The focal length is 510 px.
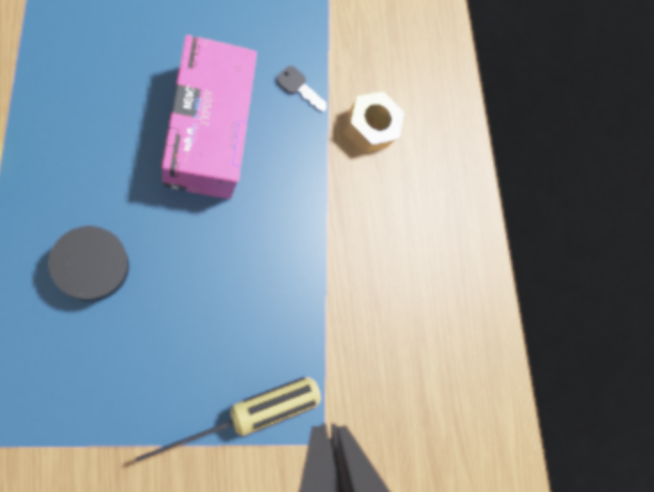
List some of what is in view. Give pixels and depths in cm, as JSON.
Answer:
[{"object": "key", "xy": [297, 86], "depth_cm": 40.3}, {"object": "nut", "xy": [381, 115], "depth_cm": 41.6}, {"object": "screwdriver", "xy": [259, 412], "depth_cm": 32.4}, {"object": "box", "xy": [208, 118], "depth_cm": 33.8}, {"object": "cap", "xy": [88, 263], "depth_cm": 31.4}]

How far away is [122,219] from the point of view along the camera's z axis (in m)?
0.345

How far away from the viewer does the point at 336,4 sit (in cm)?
43.6

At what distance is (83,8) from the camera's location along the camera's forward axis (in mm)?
369

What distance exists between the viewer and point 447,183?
42.9 cm

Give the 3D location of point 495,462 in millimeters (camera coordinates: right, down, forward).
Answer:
(124, 161, 389)

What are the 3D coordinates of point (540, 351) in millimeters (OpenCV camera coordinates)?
(318, 159, 797)

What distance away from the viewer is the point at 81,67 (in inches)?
14.13

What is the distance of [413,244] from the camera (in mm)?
408

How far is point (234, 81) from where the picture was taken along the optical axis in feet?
1.147

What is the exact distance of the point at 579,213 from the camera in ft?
2.354
